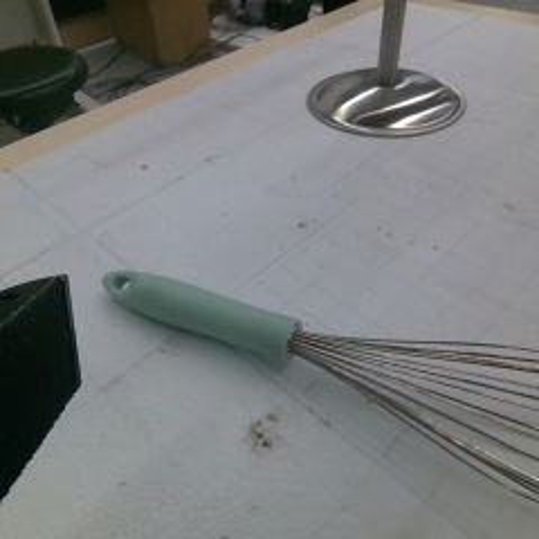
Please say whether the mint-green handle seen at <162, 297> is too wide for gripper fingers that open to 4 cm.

no

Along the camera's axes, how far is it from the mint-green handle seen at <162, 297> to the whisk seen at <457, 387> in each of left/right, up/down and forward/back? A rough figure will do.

15 cm to the right, 4 cm down, 3 cm back

